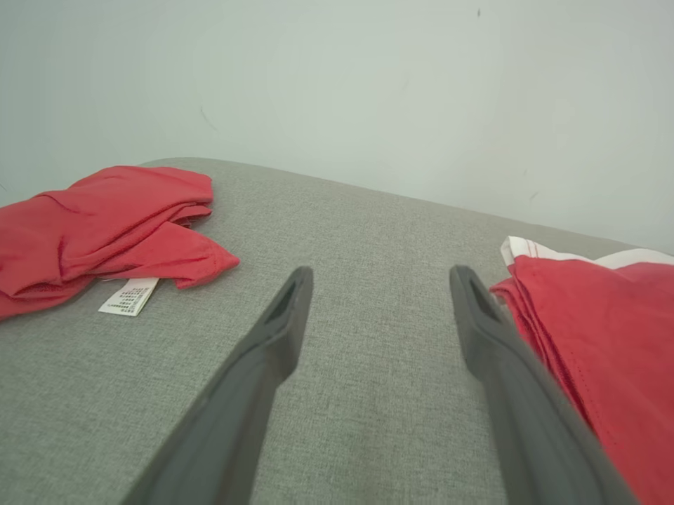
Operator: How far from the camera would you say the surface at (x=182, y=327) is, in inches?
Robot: 9.0 in
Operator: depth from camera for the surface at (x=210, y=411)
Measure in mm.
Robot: 66 mm
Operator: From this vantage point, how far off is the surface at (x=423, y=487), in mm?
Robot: 161 mm
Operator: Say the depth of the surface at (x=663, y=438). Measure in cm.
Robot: 12.8 cm
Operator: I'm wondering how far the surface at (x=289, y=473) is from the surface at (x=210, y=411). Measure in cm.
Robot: 12.6 cm
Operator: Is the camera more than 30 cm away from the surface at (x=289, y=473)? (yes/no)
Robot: No
